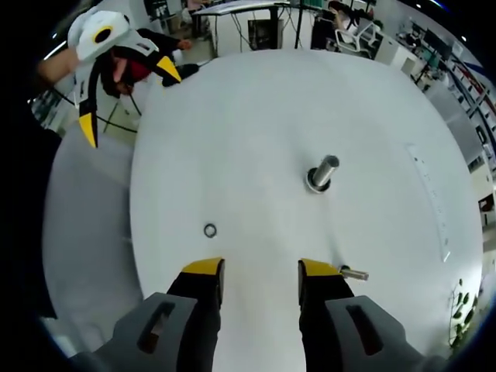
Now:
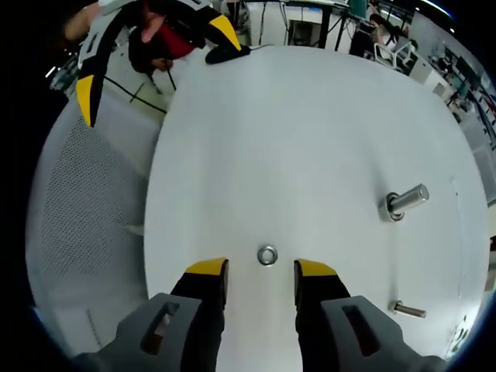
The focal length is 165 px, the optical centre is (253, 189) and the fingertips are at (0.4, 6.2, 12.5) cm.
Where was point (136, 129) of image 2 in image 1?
[115, 153]
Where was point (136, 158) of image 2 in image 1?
[117, 177]
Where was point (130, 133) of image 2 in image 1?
[111, 158]
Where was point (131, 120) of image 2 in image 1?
[108, 147]
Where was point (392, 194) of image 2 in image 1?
[314, 169]
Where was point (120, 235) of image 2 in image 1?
[113, 243]
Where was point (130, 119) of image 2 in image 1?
[108, 146]
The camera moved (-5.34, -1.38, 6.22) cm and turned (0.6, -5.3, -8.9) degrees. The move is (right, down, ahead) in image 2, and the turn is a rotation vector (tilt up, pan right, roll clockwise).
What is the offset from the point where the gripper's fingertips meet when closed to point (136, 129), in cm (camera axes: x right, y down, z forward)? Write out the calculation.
Match in image 1: (115, 153)
Lens distortion: too large to triangulate
Estimated depth ≈ 18.6 cm
Right of the camera ≈ -17.3 cm
Down from the camera ≈ -8.9 cm
From the fingertips = (right, down, depth) − fingertips = (-17.3, -8.9, 18.6) − (0.4, 6.2, 12.5) = (-17.7, -15.1, 6.1) cm
Between the fingers? no
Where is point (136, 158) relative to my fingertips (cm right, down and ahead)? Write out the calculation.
Match in image 1: (117, 177)
Lens distortion: too large to triangulate
Estimated depth ≈ 18.5 cm
Right of the camera ≈ -16.5 cm
Down from the camera ≈ -4.3 cm
From the fingertips = (right, down, depth) − fingertips = (-16.5, -4.3, 18.5) − (0.4, 6.2, 12.5) = (-16.9, -10.5, 6.0) cm
Between the fingers? no
